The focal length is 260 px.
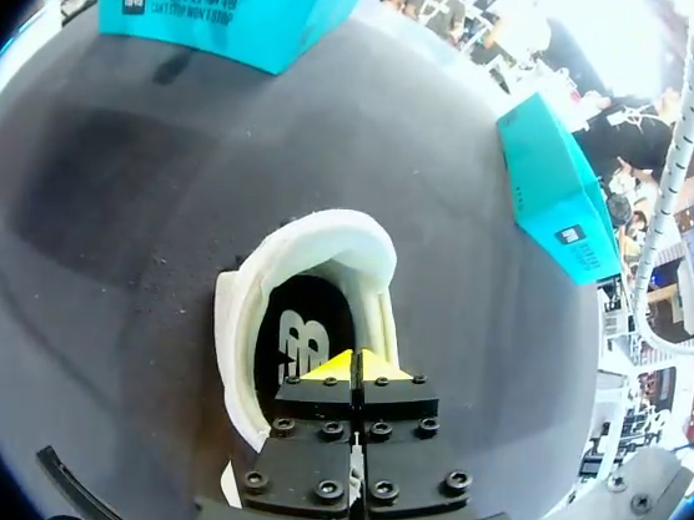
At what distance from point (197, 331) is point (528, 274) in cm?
44.2

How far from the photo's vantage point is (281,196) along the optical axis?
20.9 cm

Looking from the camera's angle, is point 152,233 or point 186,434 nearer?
point 186,434

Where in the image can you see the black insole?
[300, 342]

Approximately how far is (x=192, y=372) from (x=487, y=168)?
46.9cm

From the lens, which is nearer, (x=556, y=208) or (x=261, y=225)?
(x=261, y=225)

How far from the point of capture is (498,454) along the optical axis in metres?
0.238

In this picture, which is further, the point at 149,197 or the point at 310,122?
the point at 310,122

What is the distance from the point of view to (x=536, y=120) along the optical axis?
0.358 metres

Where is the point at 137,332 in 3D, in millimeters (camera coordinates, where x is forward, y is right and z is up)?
(135, -147, -51)

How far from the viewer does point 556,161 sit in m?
0.304

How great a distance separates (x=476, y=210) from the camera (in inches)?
12.75

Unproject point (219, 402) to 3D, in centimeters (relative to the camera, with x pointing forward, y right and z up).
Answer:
(14.8, -9.0, -9.9)

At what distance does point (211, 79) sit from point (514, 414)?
56.7 cm

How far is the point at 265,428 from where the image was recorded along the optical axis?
8.2cm

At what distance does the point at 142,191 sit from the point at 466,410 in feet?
1.227

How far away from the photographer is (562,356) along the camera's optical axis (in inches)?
14.33

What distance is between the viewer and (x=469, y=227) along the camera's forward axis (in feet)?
1.004
